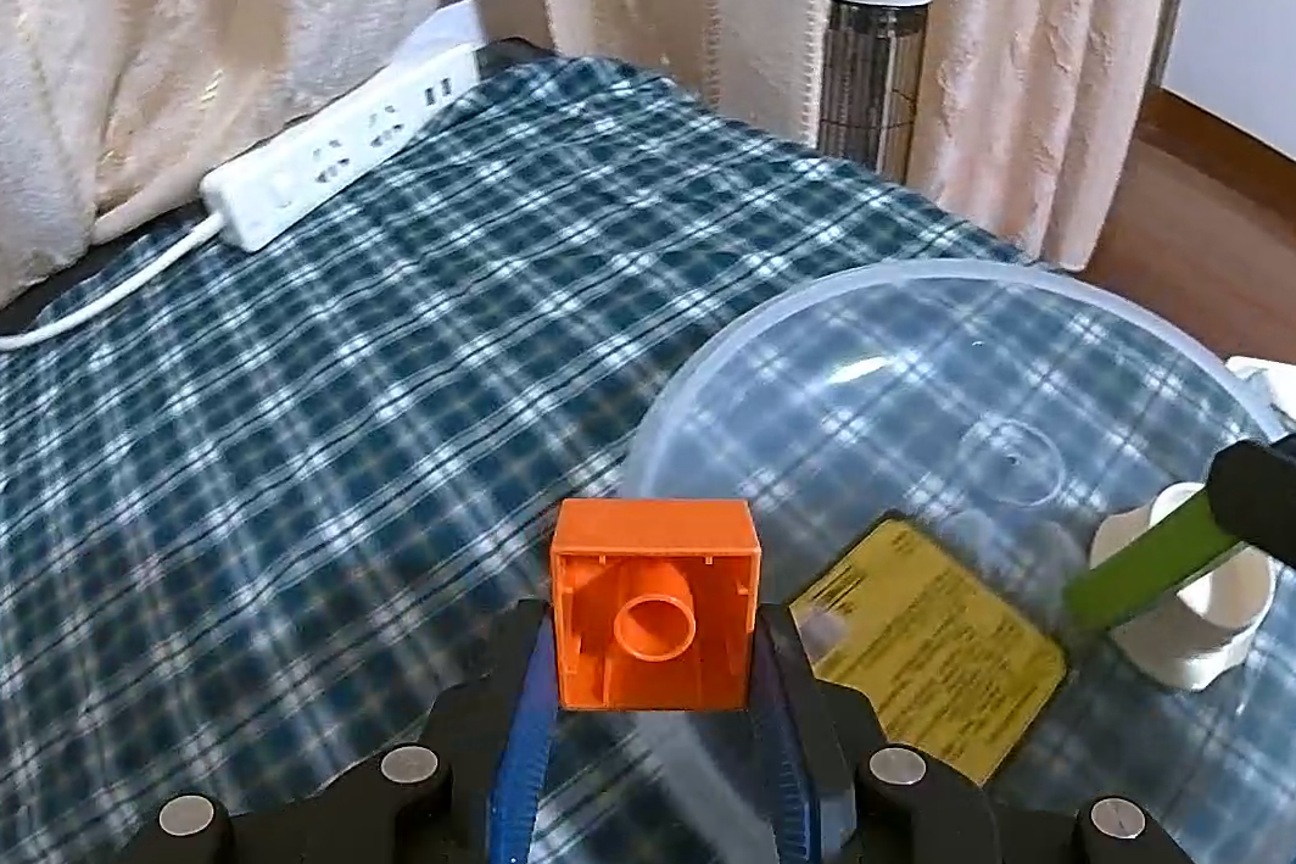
[request] Which way, right or left, would the orange plastic building block located at (655,581) travel in the picture if someone kicked it straight at the yellow card located at (899,620)?
[reply] right
[request] If the camera image is displayed rotated a half-turn, which side, left or right, would the orange plastic building block located at (655,581) be on relative to the yellow card located at (899,620)?
[reply] right
